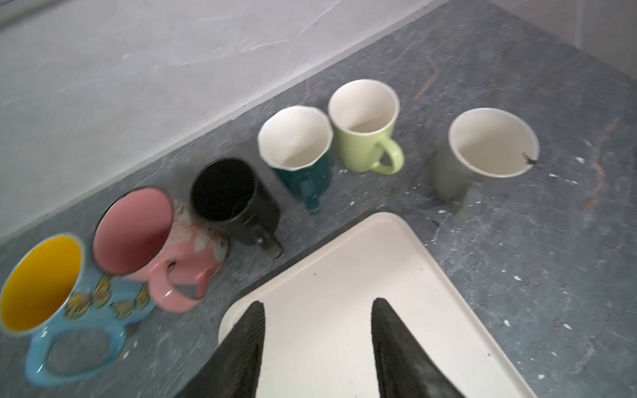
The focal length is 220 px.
Input: How far left or right, up or down, and forward or back must the fingertips move to reach the white mug at (489, 150)? A rough figure will do.
Output: Looks like 196 millimetres right, 12 millimetres up and 178 millimetres forward.
Input: How far apart are the jaw tips and the black mug at (226, 189)? A rough figure will do.
Output: About 244 millimetres.
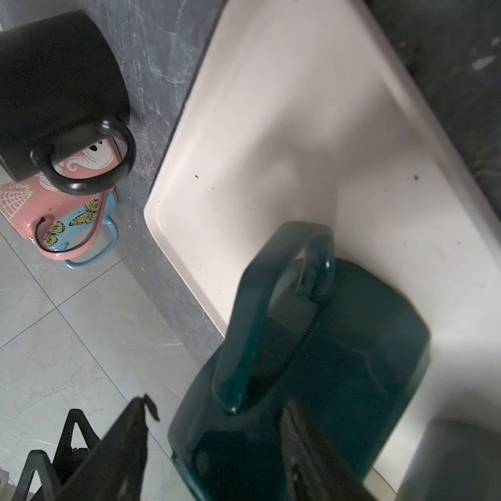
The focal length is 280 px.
Input: How far left or right, up or down, and forward or back must the fingertips move to reach the black mug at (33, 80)? A rough figure will do.
Output: Looks like 111 millimetres left, 97 millimetres up and 144 millimetres forward.
